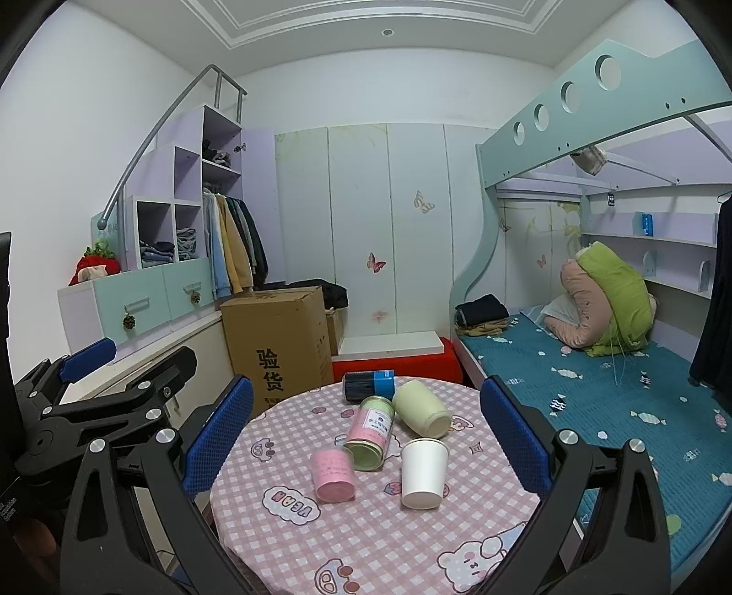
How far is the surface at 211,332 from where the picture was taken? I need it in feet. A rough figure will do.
4 feet.
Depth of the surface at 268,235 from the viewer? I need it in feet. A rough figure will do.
6 feet.
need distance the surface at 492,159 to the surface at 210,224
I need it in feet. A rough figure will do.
5 feet.
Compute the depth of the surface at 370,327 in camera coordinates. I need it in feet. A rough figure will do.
6 feet.
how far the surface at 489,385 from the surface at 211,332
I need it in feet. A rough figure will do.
4 feet.
